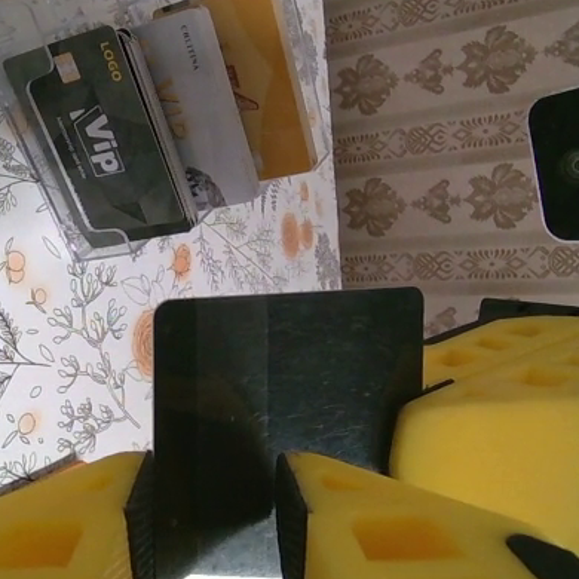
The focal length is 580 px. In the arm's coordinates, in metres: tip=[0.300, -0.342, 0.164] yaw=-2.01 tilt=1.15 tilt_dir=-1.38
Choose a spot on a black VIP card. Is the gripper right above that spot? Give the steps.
Black VIP card: at (106, 131)
Going straight down, the gripper lands at: (218, 478)
Error right in the image ≈ 0.100 m (measured in the arm's xy plane; from this camera angle, the point appears left of the landing spot)
Error up in the image ≈ 0.109 m
Image right, in the arm's axes = (cos(yaw), sin(yaw)) = (cos(-2.01), sin(-2.01)) = (-0.425, -0.905)
Image up, in the arm's axes = (-sin(yaw), cos(yaw)) = (0.905, -0.425)
Move = error right · image right + error up · image up = 0.100 · (-0.425, -0.905) + 0.109 · (0.905, -0.425) = (0.056, -0.137) m
Target = tip + move = (0.300, -0.342) + (0.056, -0.137) = (0.356, -0.479) m
Distance to move = √(0.056² + (-0.137)²) = 0.148 m
Lined up (within 0.02 m)? 0.148 ≥ 0.02, so no
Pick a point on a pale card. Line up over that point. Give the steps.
Pale card: at (202, 103)
Going straight down, the gripper lands at: (218, 478)
Error right in the image ≈ 0.121 m (measured in the arm's xy plane; from this camera angle, the point appears left of the landing spot)
Error up in the image ≈ 0.121 m
Image right, in the arm's axes = (cos(yaw), sin(yaw)) = (cos(-2.01), sin(-2.01)) = (-0.425, -0.905)
Image up, in the arm's axes = (-sin(yaw), cos(yaw)) = (0.905, -0.425)
Move = error right · image right + error up · image up = 0.121 · (-0.425, -0.905) + 0.121 · (0.905, -0.425) = (0.058, -0.161) m
Target = tip + move = (0.300, -0.342) + (0.058, -0.161) = (0.358, -0.503) m
Distance to move = √(0.058² + (-0.161)²) = 0.171 m
Lined up already (within 0.02 m)? 0.171 ≥ 0.02, so no
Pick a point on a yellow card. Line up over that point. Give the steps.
Yellow card: at (269, 73)
Going straight down, the gripper lands at: (218, 478)
Error right in the image ≈ 0.141 m
Error up in the image ≈ 0.137 m
Image right, in the arm's axes = (cos(yaw), sin(yaw)) = (cos(-2.01), sin(-2.01)) = (-0.425, -0.905)
Image up, in the arm's axes = (-sin(yaw), cos(yaw)) = (0.905, -0.425)
Move = error right · image right + error up · image up = 0.141 · (-0.425, -0.905) + 0.137 · (0.905, -0.425) = (0.064, -0.186) m
Target = tip + move = (0.300, -0.342) + (0.064, -0.186) = (0.364, -0.528) m
Distance to move = √(0.064² + (-0.186)²) = 0.197 m
Lined up already (within 0.02 m)? 0.197 ≥ 0.02, so no
